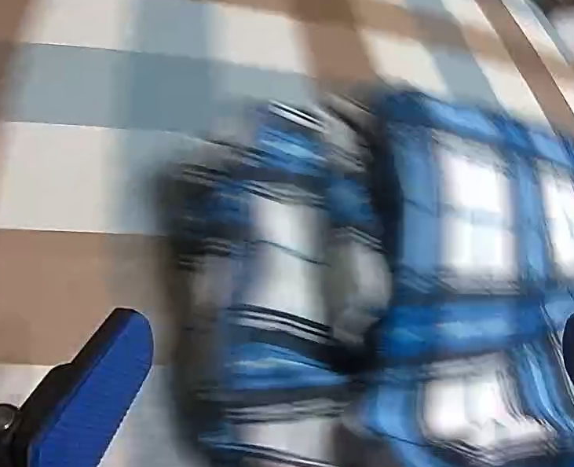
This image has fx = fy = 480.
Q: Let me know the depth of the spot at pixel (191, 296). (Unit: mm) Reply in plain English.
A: Measured from the camera, the spot at pixel (191, 296) is 229 mm away.
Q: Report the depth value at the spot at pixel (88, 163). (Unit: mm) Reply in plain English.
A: Looking through the camera, the spot at pixel (88, 163) is about 241 mm away.
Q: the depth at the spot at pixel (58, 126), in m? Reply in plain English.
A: The spot at pixel (58, 126) appears at a camera distance of 0.243 m.
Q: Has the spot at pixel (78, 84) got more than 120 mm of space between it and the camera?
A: yes
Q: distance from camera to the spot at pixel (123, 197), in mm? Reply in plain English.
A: The camera sees the spot at pixel (123, 197) at a depth of 240 mm.
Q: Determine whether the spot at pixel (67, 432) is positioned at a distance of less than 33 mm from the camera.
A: no
